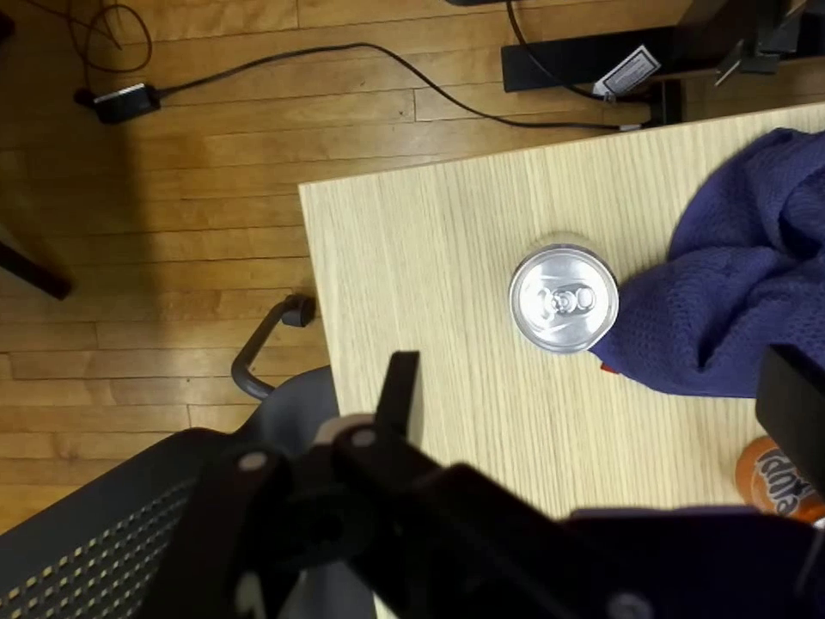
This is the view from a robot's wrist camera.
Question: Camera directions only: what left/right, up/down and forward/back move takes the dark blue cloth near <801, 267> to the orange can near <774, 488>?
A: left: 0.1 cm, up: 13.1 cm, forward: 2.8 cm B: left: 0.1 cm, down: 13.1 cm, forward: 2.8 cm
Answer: B: left: 0.1 cm, down: 13.1 cm, forward: 2.8 cm

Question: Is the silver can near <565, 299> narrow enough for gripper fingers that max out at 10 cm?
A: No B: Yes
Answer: B: Yes

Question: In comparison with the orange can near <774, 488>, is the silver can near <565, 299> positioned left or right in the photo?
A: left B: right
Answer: A: left

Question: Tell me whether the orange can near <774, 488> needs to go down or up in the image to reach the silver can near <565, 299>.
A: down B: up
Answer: B: up

